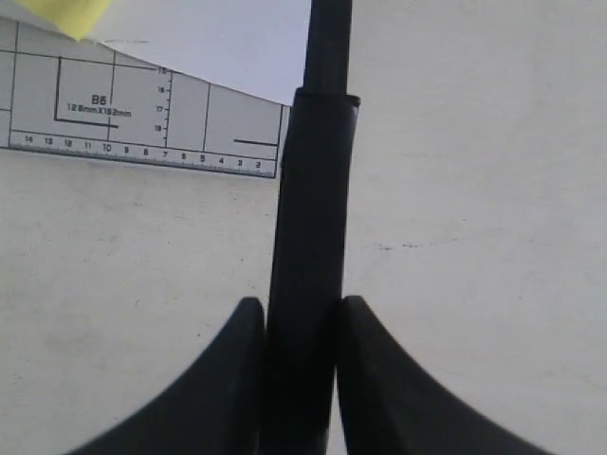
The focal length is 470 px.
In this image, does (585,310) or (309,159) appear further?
(585,310)

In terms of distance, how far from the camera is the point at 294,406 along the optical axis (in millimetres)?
110

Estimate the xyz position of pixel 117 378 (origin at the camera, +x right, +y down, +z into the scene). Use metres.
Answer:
(-0.117, 0.109, 0.300)

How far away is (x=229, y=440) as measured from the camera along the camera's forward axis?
0.213 feet

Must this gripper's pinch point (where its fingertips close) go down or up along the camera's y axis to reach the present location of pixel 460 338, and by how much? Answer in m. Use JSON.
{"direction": "down", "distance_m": 0.053}

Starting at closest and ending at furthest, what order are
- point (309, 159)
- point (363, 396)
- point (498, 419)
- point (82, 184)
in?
point (363, 396), point (309, 159), point (82, 184), point (498, 419)

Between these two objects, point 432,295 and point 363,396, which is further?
point 432,295

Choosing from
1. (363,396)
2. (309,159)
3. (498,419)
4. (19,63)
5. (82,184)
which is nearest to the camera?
(363,396)

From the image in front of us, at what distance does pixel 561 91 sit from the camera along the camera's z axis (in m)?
0.296

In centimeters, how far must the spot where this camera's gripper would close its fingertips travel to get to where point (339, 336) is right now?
1.4

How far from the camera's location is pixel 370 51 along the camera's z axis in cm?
29.0

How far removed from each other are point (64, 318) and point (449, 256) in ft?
0.808

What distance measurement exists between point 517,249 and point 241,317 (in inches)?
9.82

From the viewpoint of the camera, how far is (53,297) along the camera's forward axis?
29.4 centimetres

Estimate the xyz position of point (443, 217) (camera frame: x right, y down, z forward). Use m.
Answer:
(0.091, 0.006, 0.299)

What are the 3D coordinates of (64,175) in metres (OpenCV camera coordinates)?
(-0.146, -0.020, 0.289)

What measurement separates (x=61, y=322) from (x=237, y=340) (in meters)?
0.249

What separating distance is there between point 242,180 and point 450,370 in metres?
0.182

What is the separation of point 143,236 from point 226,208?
0.179 ft

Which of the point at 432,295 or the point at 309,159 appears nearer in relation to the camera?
the point at 309,159

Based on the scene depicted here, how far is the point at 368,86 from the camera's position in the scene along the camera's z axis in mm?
292

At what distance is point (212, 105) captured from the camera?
0.251 meters

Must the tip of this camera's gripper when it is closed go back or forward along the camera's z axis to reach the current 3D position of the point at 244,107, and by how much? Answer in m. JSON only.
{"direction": "forward", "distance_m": 0.132}

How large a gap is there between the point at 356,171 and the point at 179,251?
0.123 meters

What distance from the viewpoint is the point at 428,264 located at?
30.1cm

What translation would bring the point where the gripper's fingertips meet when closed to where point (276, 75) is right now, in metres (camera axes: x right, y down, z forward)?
(-0.013, -0.103, 0.130)

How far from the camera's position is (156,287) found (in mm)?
297
